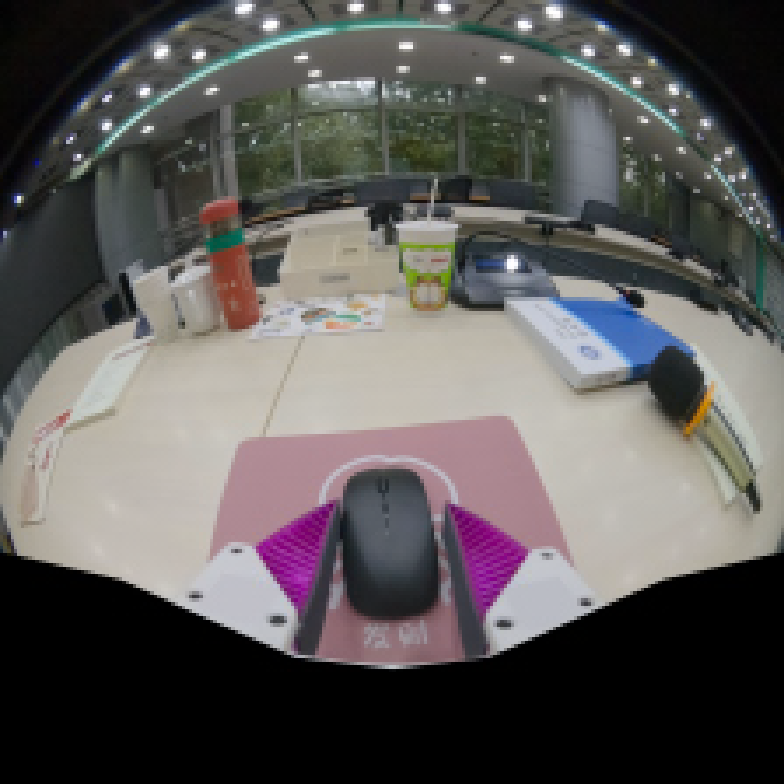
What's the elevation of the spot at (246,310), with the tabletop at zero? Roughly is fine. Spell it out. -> One inch
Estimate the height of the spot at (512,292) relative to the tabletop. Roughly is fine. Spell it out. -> One inch
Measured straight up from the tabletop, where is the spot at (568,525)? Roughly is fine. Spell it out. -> Zero inches
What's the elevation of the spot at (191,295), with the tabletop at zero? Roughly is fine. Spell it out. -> Three inches
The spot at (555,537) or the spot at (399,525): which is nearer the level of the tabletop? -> The spot at (555,537)
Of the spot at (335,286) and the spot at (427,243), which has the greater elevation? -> The spot at (427,243)
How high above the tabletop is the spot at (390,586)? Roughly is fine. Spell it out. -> One inch
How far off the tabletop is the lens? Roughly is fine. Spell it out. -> Eight inches
